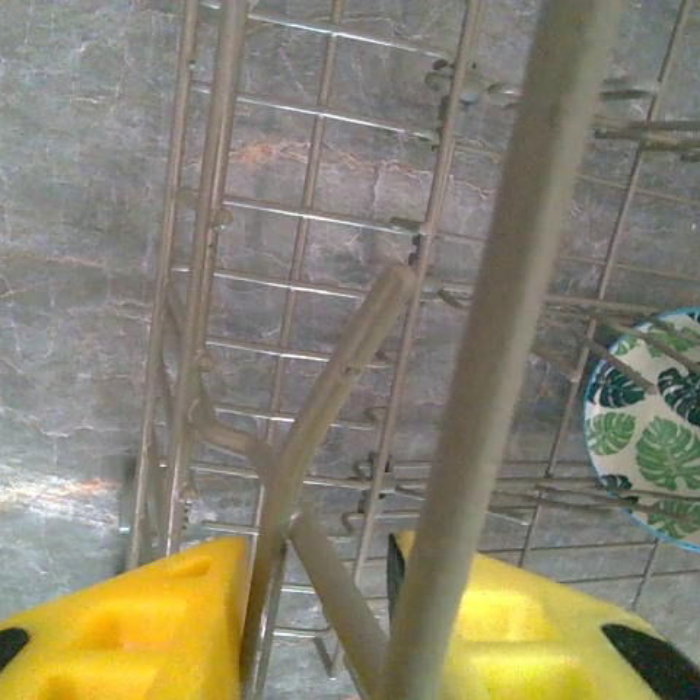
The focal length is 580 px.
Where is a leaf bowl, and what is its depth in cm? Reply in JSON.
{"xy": [691, 430], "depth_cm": 31.6}
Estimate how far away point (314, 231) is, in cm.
27.9
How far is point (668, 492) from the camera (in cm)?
31.5
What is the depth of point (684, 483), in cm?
31.3
